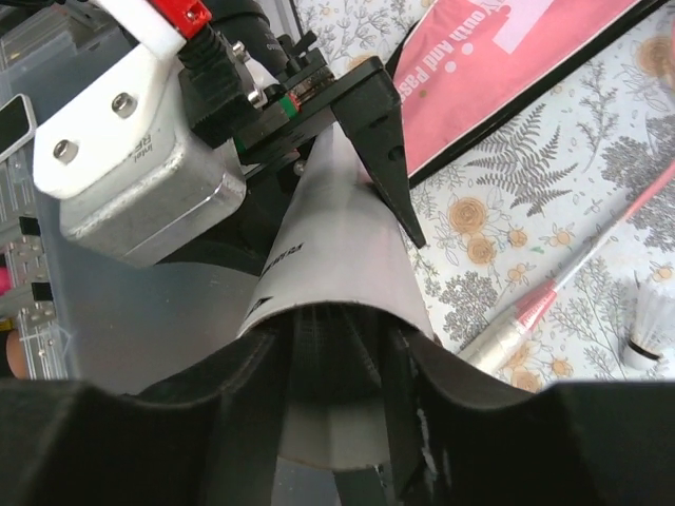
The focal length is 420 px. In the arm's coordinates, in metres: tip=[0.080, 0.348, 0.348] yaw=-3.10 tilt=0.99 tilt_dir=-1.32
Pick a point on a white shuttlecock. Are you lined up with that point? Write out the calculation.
White shuttlecock: pixel (652, 336)
Where the gripper would land if it went straight down: (356, 307)
Gap right in the image ≈ 0.211 m
Gap up in the image ≈ -0.037 m
Image right, in the arm's axes = (cos(yaw), sin(yaw)) = (cos(-3.10), sin(-3.10)) = (-0.999, -0.042)
Image up, in the arm's axes = (-sin(yaw), cos(yaw)) = (0.042, -0.999)
Move = gap right * image right + gap up * image up = 0.211 * (-0.999, -0.042) + (-0.037) * (0.042, -0.999) = (-0.212, 0.028) m
New position = tip + move = (0.080, 0.348) + (-0.212, 0.028) = (-0.132, 0.376) m
Distance to move = sqrt((-0.212)^2 + 0.028^2) = 0.214 m
Lined up (within 0.02 m)? 0.214 >= 0.02, so no
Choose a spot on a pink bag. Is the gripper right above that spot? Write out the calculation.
Pink bag: pixel (479, 58)
Where the gripper would land if it went straight down: (356, 307)
Gap right in the image ≈ 0.061 m
Gap up in the image ≈ 0.256 m
Image right, in the arm's axes = (cos(yaw), sin(yaw)) = (cos(-3.10), sin(-3.10)) = (-0.999, -0.042)
Image up, in the arm's axes = (-sin(yaw), cos(yaw)) = (0.042, -0.999)
Move = gap right * image right + gap up * image up = 0.061 * (-0.999, -0.042) + 0.256 * (0.042, -0.999) = (-0.050, -0.258) m
New position = tip + move = (0.080, 0.348) + (-0.050, -0.258) = (0.030, 0.090) m
Distance to move = sqrt((-0.050)^2 + (-0.258)^2) = 0.263 m
Lined up (within 0.02 m)? 0.263 >= 0.02, so no
